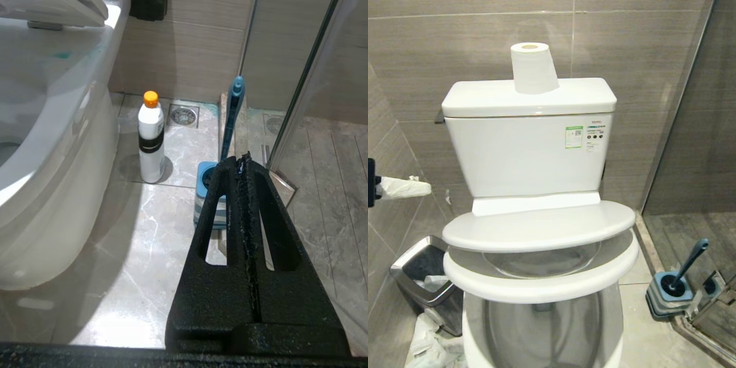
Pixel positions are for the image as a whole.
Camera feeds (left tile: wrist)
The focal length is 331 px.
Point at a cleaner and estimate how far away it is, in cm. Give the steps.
Position in the image: (150, 136)
Endpoints: (139, 137), (164, 137)
Size in the image = 164 - 139 = 25 px
Physical size ≈ 6.2 cm
Depth = focal length · physical size / size in the image = 331 · 6.2 / 25 = 82.1 cm
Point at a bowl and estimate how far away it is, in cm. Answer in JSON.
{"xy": [31, 169], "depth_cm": 43.2}
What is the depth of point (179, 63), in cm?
100.2
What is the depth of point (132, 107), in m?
1.058
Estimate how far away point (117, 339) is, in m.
0.681
